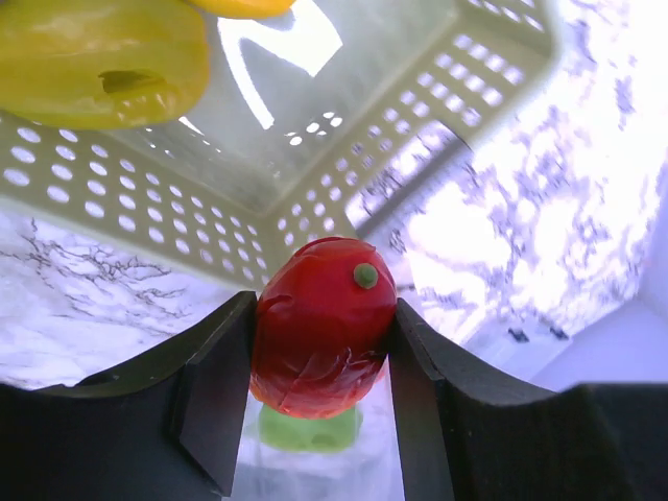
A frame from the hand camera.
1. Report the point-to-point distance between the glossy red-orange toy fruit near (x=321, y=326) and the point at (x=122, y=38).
Around 133 mm
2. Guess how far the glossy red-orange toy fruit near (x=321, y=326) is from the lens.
Around 121 mm
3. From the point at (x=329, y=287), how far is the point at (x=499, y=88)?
Around 154 mm
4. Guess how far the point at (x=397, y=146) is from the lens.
Around 244 mm
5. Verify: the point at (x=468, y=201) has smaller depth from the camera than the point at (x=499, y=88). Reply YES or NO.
NO
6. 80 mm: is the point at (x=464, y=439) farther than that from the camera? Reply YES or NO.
NO
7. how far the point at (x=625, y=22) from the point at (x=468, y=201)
Around 178 mm
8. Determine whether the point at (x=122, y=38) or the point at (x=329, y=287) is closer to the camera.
The point at (x=329, y=287)
